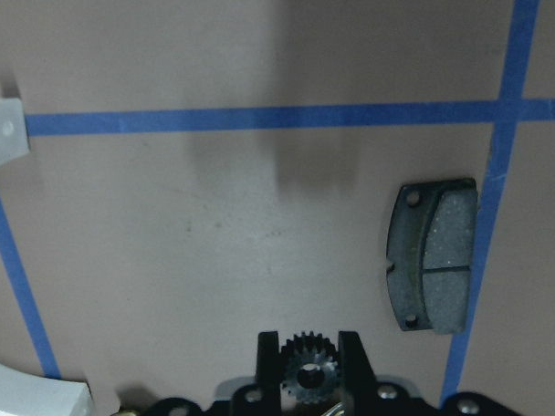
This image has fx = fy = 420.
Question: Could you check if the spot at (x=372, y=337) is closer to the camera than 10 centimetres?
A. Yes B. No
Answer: B

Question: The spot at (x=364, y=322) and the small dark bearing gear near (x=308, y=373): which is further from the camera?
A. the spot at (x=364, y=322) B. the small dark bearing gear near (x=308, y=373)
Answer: A

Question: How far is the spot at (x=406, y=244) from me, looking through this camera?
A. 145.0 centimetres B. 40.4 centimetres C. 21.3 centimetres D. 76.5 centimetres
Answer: C

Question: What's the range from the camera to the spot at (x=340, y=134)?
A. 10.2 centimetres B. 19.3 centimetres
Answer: B

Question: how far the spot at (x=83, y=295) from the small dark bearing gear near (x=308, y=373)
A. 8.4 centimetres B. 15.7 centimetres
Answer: B

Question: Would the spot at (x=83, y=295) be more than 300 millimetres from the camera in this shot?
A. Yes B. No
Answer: B

